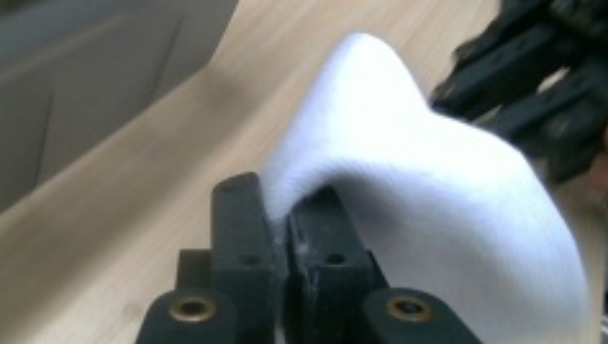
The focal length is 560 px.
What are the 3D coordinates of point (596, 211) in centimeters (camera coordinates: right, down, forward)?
(14.6, 2.1, 30.8)

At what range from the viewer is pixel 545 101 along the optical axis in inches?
8.49

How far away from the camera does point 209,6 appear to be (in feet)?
0.630

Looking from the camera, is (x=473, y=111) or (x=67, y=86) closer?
(x=67, y=86)

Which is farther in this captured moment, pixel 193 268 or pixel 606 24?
pixel 606 24

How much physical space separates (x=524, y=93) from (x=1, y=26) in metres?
0.211

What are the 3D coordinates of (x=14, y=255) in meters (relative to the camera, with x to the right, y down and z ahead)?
(-0.085, 0.024, 0.152)

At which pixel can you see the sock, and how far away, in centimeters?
[427, 198], 10.2 centimeters

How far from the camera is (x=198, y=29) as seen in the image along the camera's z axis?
200 millimetres

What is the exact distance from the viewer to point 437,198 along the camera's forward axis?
0.102 m

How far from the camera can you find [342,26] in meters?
0.321

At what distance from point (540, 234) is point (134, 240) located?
4.68 inches

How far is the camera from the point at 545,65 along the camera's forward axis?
242mm

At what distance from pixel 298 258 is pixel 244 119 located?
157mm

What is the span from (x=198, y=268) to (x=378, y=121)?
0.048m

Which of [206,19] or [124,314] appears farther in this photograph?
[206,19]

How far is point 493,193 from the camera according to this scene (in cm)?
10.1

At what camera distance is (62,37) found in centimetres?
10.7
